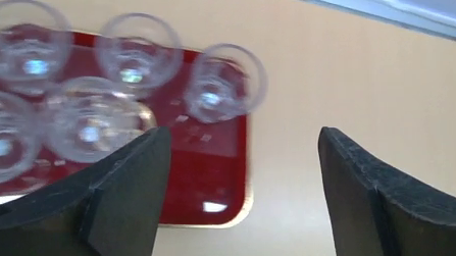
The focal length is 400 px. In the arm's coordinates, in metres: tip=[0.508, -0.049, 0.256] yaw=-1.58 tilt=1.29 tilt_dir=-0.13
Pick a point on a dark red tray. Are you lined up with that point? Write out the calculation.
Dark red tray: pixel (208, 193)
Going straight down, the gripper lands at: (148, 200)
Gap right in the image ≈ 0.053 m
Gap up in the image ≈ 0.008 m
Image right, in the arm's axes = (cos(yaw), sin(yaw)) = (cos(-1.58), sin(-1.58)) = (-0.009, -1.000)
Image up, in the arm's axes = (-sin(yaw), cos(yaw)) = (1.000, -0.009)
Move = gap right · image right + gap up · image up = 0.053 · (-0.009, -1.000) + 0.008 · (1.000, -0.009) = (0.008, -0.053) m
Goal = tip + move = (0.508, -0.049) + (0.008, -0.053) = (0.516, -0.102) m
Distance to move = √(0.008² + (-0.053)²) = 0.054 m
Lined up (within 0.02 m)? 0.054 ≥ 0.02, so no
